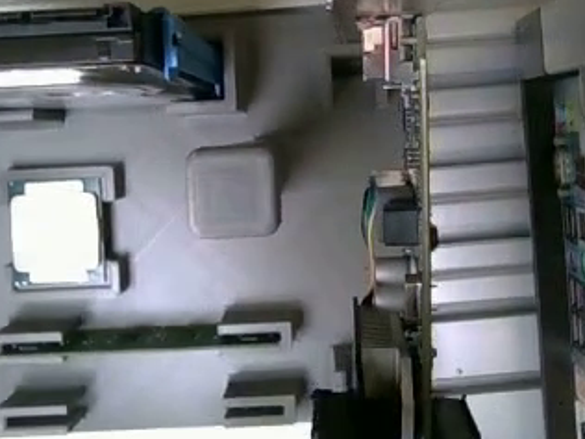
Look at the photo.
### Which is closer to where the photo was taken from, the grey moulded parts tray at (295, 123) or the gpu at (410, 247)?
The gpu

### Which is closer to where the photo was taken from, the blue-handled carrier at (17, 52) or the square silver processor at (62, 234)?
The blue-handled carrier

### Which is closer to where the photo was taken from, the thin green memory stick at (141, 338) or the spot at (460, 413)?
The spot at (460, 413)

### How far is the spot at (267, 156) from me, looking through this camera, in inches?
9.1 in

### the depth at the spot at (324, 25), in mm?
363 mm

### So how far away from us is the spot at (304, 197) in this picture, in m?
0.374 m

